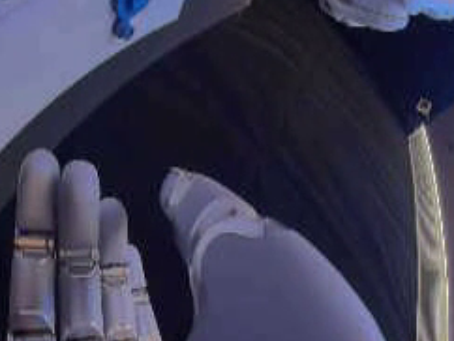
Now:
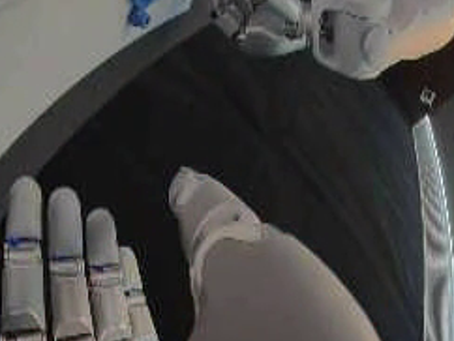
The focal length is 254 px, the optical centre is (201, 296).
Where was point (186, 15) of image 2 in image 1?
[174, 26]
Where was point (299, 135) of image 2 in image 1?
[292, 144]
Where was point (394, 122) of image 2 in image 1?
[390, 132]
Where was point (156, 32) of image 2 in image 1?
[142, 43]
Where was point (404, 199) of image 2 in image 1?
[398, 208]
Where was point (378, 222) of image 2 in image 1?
[371, 231]
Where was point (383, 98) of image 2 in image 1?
[379, 107]
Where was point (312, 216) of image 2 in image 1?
[303, 225]
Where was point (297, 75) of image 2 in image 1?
[292, 84]
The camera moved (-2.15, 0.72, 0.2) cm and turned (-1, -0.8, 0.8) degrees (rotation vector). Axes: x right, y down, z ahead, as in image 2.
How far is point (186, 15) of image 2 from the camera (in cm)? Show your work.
Same point in image 1: (174, 26)
Lens distortion: too large to triangulate
Depth ≈ 35.3 cm
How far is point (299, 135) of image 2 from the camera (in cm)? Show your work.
Same point in image 1: (292, 144)
Lens distortion: too large to triangulate
Depth ≈ 91.8 cm
